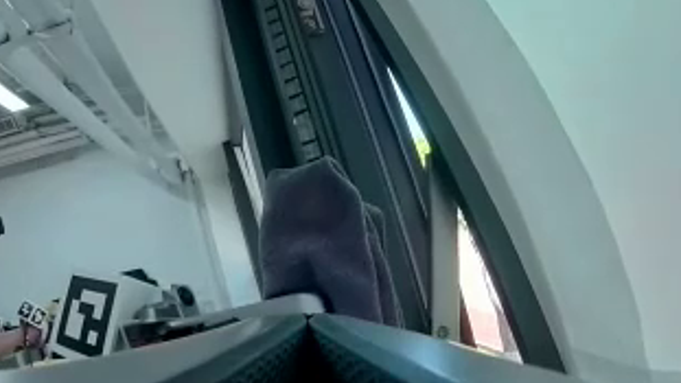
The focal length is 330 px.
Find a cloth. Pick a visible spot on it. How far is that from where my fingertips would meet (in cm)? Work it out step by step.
Where the fingertips would meet: pixel (298, 315), depth ≈ 10.7 cm
Cloth: pixel (320, 235), depth ≈ 21.3 cm
Forward = object depth - fingertip depth = 21.3 - 10.7 = 10.6 cm
Right of the fingertips ≈ 0.8 cm
Down from the fingertips ≈ -0.4 cm
Straight-line distance = √(forward² + right² + down²) = √(10.6² + 0.8² + (-0.4)²) = 10.6 cm
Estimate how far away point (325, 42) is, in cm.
30.0
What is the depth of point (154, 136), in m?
2.262
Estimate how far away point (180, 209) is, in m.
3.227
